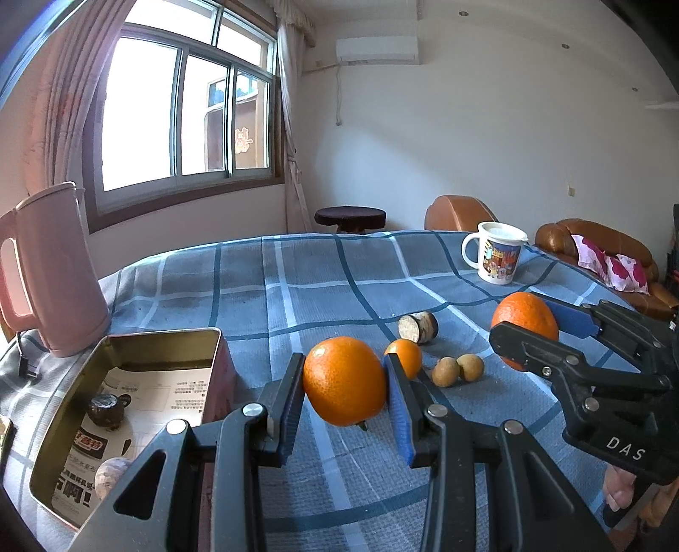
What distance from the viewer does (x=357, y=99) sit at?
6.721 ft

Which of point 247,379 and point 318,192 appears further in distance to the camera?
point 318,192

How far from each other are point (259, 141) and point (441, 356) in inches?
94.65

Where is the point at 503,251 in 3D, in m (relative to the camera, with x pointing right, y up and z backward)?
(0.280, 0.073, -0.388)

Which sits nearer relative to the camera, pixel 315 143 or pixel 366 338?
pixel 366 338

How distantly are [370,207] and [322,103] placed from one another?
122.5 centimetres

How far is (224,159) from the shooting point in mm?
1579

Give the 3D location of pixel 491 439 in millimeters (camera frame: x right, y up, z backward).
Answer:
(47, -46, -63)

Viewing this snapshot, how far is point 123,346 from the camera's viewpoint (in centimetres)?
19.7

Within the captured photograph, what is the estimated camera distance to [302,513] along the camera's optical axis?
11.4 centimetres

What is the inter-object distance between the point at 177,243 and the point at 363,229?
147.3cm

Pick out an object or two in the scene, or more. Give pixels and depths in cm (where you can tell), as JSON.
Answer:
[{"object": "pink kettle", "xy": [51, 271]}, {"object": "dark stool", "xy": [350, 217], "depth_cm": 206.5}, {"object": "pale round fruit", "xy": [111, 476]}, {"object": "open metal tin", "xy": [127, 340], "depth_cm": 19.6}, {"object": "white cartoon mug", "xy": [497, 252], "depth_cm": 39.5}, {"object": "dark round fruit", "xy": [103, 410]}]

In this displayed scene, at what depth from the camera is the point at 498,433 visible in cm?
6.4

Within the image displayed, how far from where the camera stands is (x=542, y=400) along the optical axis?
0.176 m

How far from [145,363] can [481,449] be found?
0.296m

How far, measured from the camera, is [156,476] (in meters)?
0.045

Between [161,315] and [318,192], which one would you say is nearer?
[161,315]

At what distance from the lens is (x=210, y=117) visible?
4.326ft
